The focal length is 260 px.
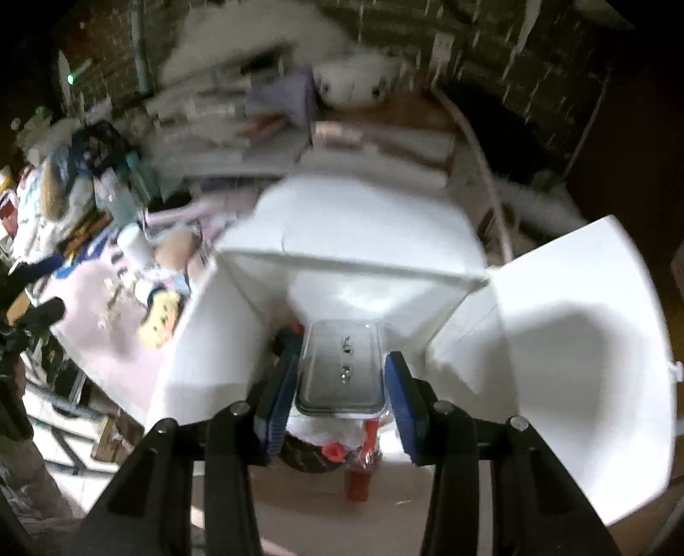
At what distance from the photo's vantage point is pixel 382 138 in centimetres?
23.4

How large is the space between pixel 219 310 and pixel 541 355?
0.542 ft

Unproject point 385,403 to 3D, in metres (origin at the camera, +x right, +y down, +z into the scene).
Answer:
(0.020, 0.051, 0.109)

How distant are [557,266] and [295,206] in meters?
0.143

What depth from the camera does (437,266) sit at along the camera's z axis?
0.395 ft

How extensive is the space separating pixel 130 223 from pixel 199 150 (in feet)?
0.592

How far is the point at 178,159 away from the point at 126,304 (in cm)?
22.9

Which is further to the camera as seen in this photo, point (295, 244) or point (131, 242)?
point (131, 242)

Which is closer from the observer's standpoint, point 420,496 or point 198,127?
point 420,496

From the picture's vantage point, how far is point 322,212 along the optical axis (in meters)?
0.143

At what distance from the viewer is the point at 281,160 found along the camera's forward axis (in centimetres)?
27.7

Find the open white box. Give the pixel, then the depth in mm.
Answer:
(376,240), 130 mm

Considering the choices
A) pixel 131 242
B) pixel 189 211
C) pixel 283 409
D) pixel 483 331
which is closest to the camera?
pixel 283 409

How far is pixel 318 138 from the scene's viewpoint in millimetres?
257

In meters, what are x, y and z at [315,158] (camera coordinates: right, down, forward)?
(-0.026, -0.129, 0.232)

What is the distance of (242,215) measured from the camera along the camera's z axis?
34.2 centimetres

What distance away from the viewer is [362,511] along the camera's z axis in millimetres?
163

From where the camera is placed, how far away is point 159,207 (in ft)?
1.023
